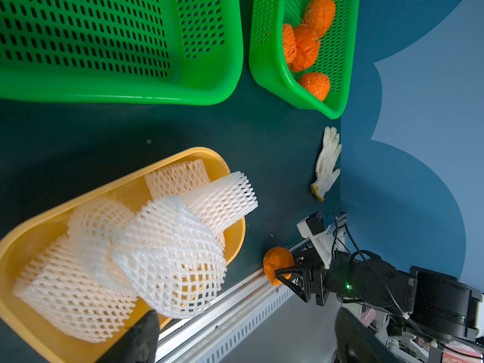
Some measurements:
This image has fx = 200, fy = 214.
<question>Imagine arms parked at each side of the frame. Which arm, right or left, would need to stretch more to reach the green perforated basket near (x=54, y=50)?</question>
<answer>Right.</answer>
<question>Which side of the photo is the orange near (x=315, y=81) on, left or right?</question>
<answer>Right.</answer>
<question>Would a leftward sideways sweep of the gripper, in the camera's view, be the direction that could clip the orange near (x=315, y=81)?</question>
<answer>No.</answer>
